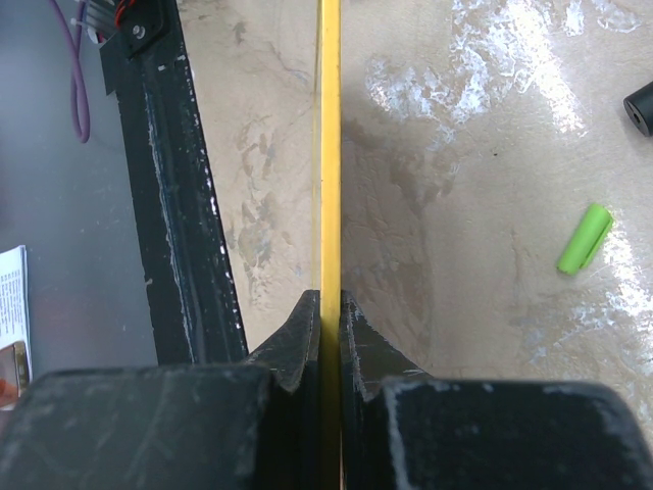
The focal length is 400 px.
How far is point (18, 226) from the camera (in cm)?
55.9
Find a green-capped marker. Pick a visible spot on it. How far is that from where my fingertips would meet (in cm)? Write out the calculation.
Where the fingertips would meet: at (330, 299), depth ~ 14.9 cm
Green-capped marker: at (597, 222), depth ~ 22.3 cm
Forward = object depth - fingertip depth = 22.3 - 14.9 = 7.4 cm
Right of the fingertips ~ 14.9 cm
Down from the fingertips ~ -3.4 cm
Distance = sqrt(forward**2 + right**2 + down**2) = sqrt(7.4**2 + 14.9**2 + (-3.4)**2) = 17.0 cm
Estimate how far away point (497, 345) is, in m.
0.254
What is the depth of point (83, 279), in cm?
47.7
